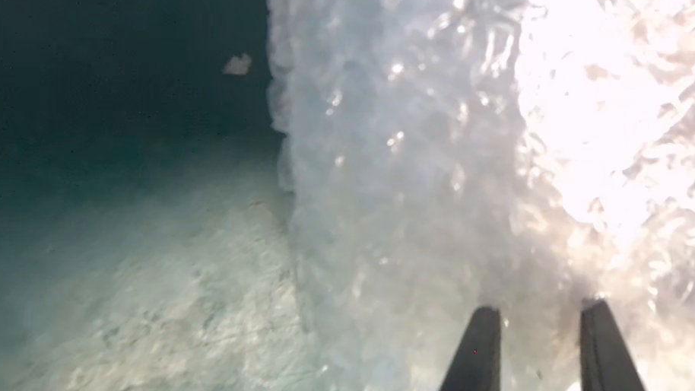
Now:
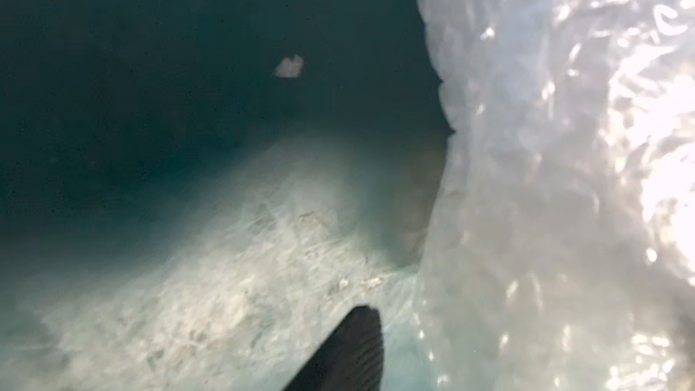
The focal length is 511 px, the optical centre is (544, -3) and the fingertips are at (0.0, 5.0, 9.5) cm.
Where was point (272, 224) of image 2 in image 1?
[223, 212]
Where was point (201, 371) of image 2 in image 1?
[156, 350]
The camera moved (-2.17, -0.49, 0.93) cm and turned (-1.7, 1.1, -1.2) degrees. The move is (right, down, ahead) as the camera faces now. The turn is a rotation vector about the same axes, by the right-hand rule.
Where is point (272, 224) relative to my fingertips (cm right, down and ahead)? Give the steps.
In image 1: (223, 212)
Lens distortion: small
Corrected for the turn = (223, 212) rotated by (1.7, -1.1, 1.2) degrees = (209, 190)
Disparity in x = 209 - 272 = -63 px
Pixels from centre = 209 - 544 = -335 px
Depth = (focal length * move right - pixels from centre * move ahead) / disparity = (511 * (-2.17) - (-335) * 0.93) / (-63) = (-1108.87 - (-311.55)) / (-63) = -797.32 / (-63) = 12.7 cm
Right of the camera ~ -6.8 cm
Down from the camera ~ 5.3 cm
From the fingertips = (right, down, depth) - fingertips = (-6.8, 5.3, 12.7) - (0.0, 5.0, 9.5) = (-6.8, 0.3, 3.2) cm
Between the fingers? no
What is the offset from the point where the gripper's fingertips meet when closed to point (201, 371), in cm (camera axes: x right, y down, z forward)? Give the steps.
In image 1: (156, 350)
Lens distortion: small
Corrected for the turn = (156, 350) rotated by (1.7, -1.1, 1.2) degrees = (141, 325)
Disparity in x = 141 - 201 = -60 px
Pixels from centre = 141 - 544 = -403 px
Depth = (focal length * move right - pixels from centre * move ahead) / disparity = (511 * (-2.17) - (-403) * 0.93) / (-60) = (-1108.87 - (-374.79)) / (-60) = -734.08 / (-60) = 12.2 cm
Right of the camera ~ -8.2 cm
Down from the camera ~ 8.4 cm
From the fingertips = (right, down, depth) - fingertips = (-8.2, 8.4, 12.2) - (0.0, 5.0, 9.5) = (-8.2, 3.4, 2.7) cm
Between the fingers? no
